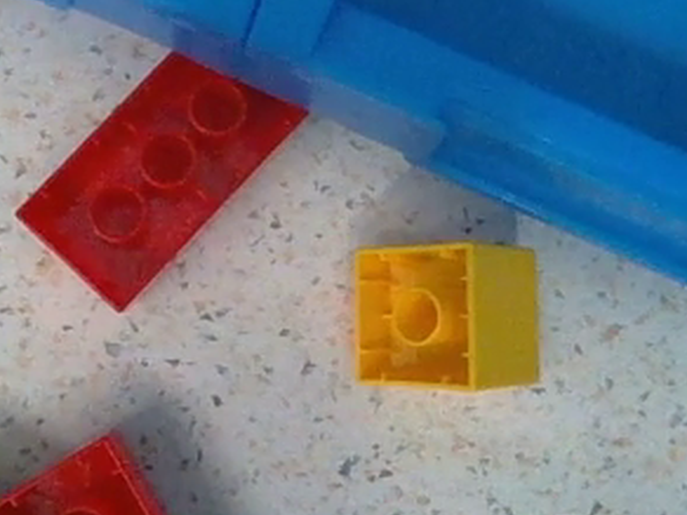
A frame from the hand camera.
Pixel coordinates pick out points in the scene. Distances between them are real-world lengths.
How far is the point at 234,111 located from the point at 631,177?
8.3cm
More than 10cm between the camera and the point at 15,358? Write 1 for yes and 0 for no.
1
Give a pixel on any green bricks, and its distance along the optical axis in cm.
can't see any green bricks
Is there a small yellow cube in this image? Write 1 for yes and 0 for no.
1
